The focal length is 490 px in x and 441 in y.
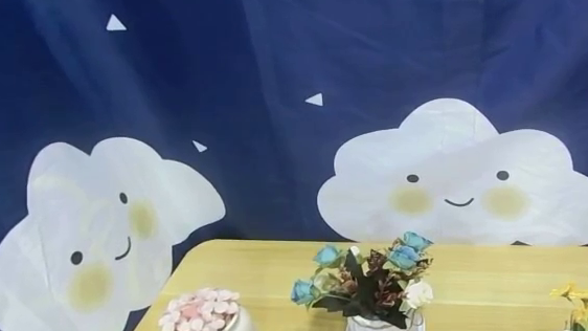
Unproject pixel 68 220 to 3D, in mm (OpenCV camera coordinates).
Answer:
(-257, 75, 663)

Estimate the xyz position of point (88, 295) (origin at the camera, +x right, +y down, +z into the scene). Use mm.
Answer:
(-248, 182, 687)

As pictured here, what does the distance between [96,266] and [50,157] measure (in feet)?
0.527

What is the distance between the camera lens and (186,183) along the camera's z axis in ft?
2.944

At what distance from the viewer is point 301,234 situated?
2.799 feet

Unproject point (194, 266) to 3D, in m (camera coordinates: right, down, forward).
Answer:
(-0.157, 0.184, 0.861)

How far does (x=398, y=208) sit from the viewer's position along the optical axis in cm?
75.2

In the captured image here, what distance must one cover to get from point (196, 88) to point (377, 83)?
25.5 centimetres

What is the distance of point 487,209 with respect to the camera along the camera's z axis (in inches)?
28.00

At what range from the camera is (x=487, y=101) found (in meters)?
0.607

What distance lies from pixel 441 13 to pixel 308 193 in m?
0.369

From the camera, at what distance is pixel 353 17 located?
58.9 centimetres

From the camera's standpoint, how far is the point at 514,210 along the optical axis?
0.697 meters

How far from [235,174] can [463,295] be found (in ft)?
1.335

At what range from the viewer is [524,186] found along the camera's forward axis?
669 mm

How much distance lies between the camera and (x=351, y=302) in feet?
1.853

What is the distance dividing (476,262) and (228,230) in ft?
1.411
